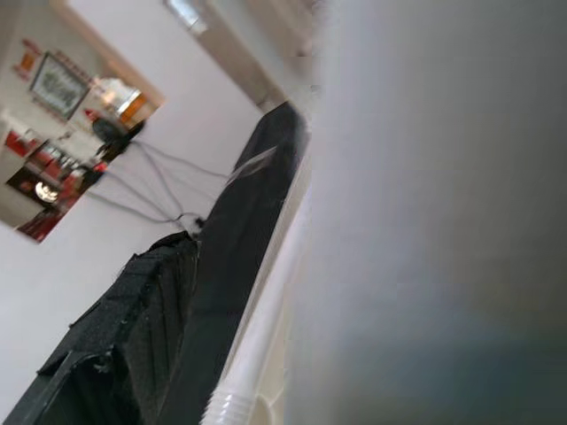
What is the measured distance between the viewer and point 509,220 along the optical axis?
0.288ft

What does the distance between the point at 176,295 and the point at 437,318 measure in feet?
0.202

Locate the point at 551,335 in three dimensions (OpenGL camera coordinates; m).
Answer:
(0.055, -0.026, -0.073)

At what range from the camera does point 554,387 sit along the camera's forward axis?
0.067 metres

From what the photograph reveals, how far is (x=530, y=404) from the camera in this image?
0.215 feet

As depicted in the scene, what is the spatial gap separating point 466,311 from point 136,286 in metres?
0.072

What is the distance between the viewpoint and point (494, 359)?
71mm

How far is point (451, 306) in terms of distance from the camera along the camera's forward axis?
82 mm

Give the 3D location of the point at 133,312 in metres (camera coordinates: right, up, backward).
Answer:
(-0.028, -0.020, -0.068)

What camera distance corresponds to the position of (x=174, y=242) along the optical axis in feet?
0.314

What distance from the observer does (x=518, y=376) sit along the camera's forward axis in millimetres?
68

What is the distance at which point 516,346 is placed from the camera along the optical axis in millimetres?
72

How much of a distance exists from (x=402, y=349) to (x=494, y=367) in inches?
0.73

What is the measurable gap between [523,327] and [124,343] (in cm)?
7.9
